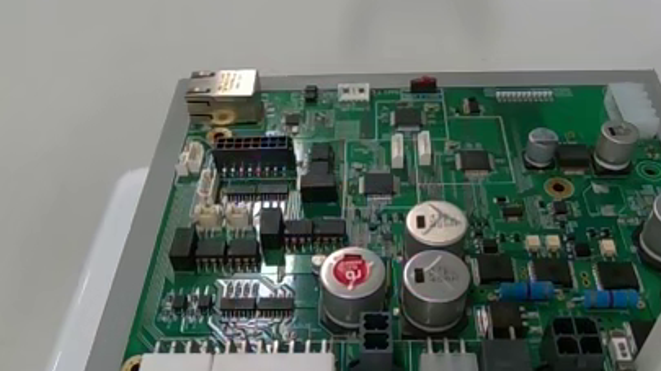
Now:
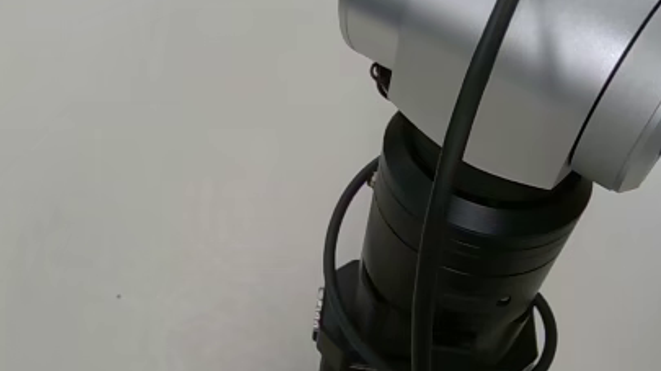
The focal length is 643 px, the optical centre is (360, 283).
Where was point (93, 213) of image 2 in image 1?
[166, 50]
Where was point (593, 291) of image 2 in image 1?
hidden
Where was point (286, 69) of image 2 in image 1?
out of view
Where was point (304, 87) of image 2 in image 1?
out of view
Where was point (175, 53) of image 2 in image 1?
out of view
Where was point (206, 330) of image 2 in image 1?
hidden
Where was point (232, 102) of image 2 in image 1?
out of view
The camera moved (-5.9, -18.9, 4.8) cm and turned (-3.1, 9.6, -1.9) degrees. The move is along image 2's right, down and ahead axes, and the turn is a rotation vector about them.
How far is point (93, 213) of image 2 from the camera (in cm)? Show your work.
In image 1: (166, 50)
Lens distortion: small
Corrected for the turn = (166, 50) rotated by (3.1, -9.6, 1.9) degrees = (44, -17)
Disparity in y = -17 - 213 = -230 px
Pixels from centre = -17 - 283 = -300 px
Depth = (focal length · move down - pixels from centre · move ahead) / disparity = (643 · (-18.9) - (-300) · 4.8) / (-230) = (-12152.7 - (-1440)) / (-230) = -10712.7 / (-230) = 46.6 cm
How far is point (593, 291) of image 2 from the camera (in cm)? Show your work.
In image 1: hidden, so can't triangulate
Depth ≈ 47.9 cm
